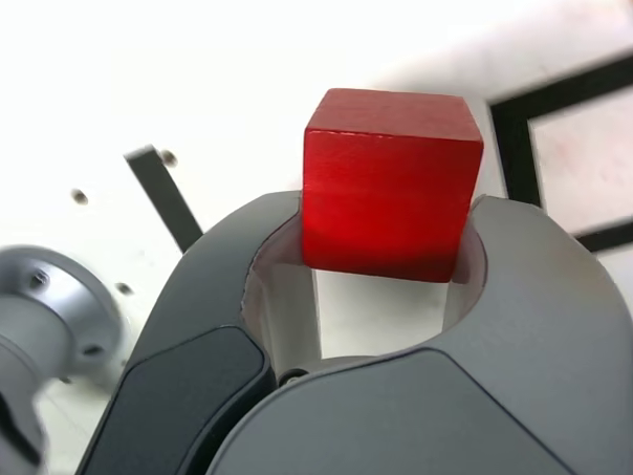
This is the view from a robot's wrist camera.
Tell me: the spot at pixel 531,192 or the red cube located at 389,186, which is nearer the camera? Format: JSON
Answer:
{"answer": "red cube located at 389,186"}
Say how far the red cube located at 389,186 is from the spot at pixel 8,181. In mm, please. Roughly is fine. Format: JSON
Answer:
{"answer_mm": 248}
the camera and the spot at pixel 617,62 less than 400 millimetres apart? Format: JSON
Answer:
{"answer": true}
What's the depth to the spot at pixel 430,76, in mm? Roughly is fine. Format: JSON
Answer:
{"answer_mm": 198}
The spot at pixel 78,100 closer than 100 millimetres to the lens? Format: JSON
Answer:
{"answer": false}
